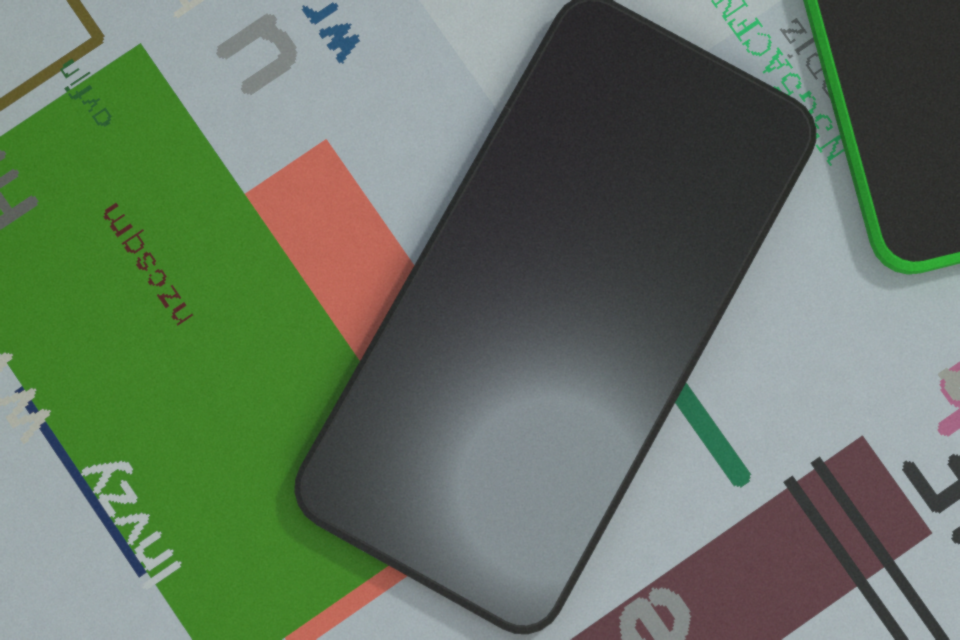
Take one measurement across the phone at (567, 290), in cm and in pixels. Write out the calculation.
Physical size ≈ 14.3 cm
Edge pixels: (409, 576), (702, 49)
Apparent size = √((702 - 409)² + (576 - 49)²) = 603 px
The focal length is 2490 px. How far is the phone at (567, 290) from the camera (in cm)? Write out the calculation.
Distance from the camera = focal length × physical size / apparent size = 2490 × 14.3 / 603 = 59.0 cm
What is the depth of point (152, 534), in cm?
58.7
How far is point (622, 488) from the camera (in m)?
0.580
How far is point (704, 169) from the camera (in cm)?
59.0
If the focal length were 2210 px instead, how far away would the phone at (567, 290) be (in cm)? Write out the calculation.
Distance from the camera = focal length × physical size / apparent size = 2210 × 14.3 / 603 = 52.4 cm
